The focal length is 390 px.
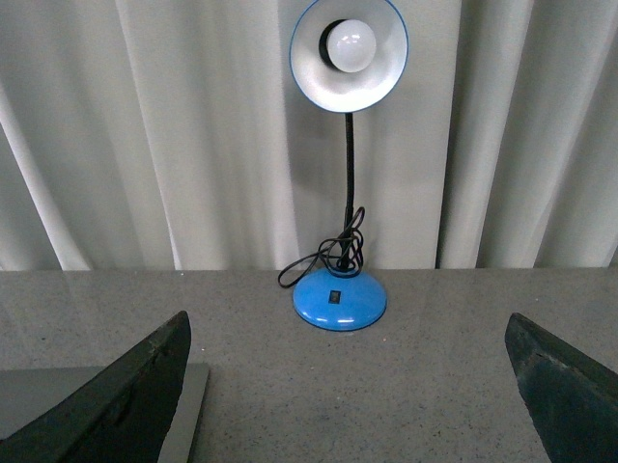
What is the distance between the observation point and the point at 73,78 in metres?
0.519

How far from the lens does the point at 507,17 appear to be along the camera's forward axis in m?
0.453

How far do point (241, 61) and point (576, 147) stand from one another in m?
0.492

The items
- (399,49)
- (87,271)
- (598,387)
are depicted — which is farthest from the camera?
(87,271)

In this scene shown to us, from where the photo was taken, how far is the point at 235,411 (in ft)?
1.359

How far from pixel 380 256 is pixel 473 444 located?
1.034 feet

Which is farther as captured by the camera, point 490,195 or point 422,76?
point 490,195

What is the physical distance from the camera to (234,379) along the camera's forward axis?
45.1cm

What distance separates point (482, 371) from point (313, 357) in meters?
0.204

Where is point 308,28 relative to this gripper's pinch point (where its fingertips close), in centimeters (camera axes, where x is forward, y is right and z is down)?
(27.3, -0.9, -22.6)

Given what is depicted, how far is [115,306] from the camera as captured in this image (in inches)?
22.30

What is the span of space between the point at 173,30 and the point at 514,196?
53.9 centimetres

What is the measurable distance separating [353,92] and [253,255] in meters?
0.354

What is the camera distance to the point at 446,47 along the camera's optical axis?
46.6 centimetres

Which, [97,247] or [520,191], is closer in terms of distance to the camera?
[520,191]

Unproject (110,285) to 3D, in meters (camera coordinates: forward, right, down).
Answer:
(0.610, -0.318, 0.078)

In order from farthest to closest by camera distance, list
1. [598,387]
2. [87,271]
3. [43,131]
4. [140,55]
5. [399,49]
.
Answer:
[87,271] > [43,131] > [140,55] > [399,49] > [598,387]

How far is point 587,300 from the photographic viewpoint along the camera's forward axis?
1.872ft

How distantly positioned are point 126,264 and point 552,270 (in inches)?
29.19

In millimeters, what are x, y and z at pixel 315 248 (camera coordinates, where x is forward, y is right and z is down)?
(642, 9, 20)

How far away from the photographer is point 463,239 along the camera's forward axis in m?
0.617

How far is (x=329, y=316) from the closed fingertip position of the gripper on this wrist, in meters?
0.428

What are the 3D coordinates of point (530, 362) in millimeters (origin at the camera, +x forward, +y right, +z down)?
(89, 52, 30)

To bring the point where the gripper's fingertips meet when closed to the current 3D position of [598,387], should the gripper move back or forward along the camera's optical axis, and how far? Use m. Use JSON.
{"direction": "back", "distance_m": 0.028}

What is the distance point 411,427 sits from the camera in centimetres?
39.6

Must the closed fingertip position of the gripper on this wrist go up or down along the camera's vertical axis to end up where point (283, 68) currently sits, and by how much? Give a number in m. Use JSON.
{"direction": "up", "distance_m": 0.233}

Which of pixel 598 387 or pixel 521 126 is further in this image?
pixel 521 126
